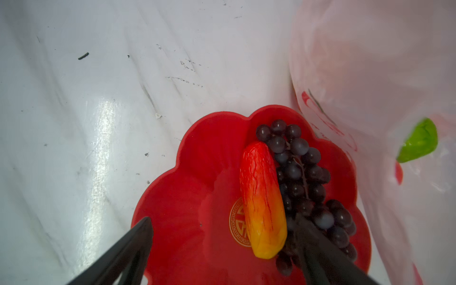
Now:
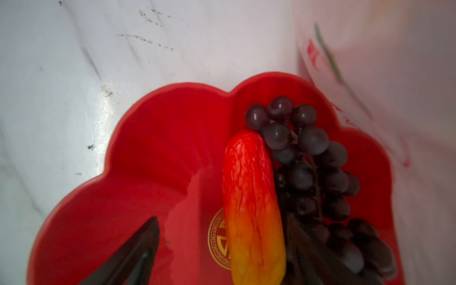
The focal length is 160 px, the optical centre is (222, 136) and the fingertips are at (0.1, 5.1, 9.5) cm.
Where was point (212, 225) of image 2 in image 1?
[232, 212]
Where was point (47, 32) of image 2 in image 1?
[119, 76]
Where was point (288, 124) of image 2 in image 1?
[284, 137]
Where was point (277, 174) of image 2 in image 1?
[278, 171]
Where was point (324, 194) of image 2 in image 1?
[308, 183]
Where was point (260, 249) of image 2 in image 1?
[270, 218]
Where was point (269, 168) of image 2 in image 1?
[273, 165]
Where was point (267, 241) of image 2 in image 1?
[274, 213]
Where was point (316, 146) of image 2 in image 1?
[301, 150]
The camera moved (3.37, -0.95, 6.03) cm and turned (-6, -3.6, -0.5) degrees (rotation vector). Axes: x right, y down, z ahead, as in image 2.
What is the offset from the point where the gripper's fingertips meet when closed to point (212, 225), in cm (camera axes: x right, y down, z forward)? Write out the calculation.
In image 1: (232, 212)
Lens distortion: small
Corrected for the turn = (232, 212) rotated by (6, 3.6, 0.5) degrees = (241, 193)
Shift in y = 193 - 225 = -32 px
Pixels from centre = 193 - 136 = 57 px
Depth = (focal length * move down - pixels from centre * move ahead) / shift = (160 * (-0.95) - 57 * 6.03) / (-32) = (-152 - 343.71) / (-32) = -495.71 / (-32) = 15.5 cm
Right of the camera ~ -1.0 cm
Down from the camera ~ 8.1 cm
From the fingertips = (right, down, depth) - fingertips = (-1.0, 8.1, 15.5) - (0.1, 5.1, 9.5) = (-1.1, 3.0, 6.0) cm
Between the fingers? no
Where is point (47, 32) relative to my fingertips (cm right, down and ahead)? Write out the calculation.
In image 1: (119, 76)
Lens distortion: small
Corrected for the turn = (119, 76) rotated by (6, 3.6, 0.5) degrees = (129, 58)
Shift in x = 129 - 47 = 82 px
Pixels from centre = 129 - 222 = -93 px
Depth = (focal length * move right - pixels from centre * move ahead) / shift = (160 * 3.37 - (-93) * 6.03) / 82 = (539.2 - (-560.79)) / 82 = 1099.99 / 82 = 13.4 cm
Right of the camera ~ -14.8 cm
Down from the camera ~ -8.2 cm
From the fingertips = (right, down, depth) - fingertips = (-14.8, -8.2, 13.4) - (0.1, 5.1, 9.5) = (-14.9, -13.3, 3.9) cm
Between the fingers? no
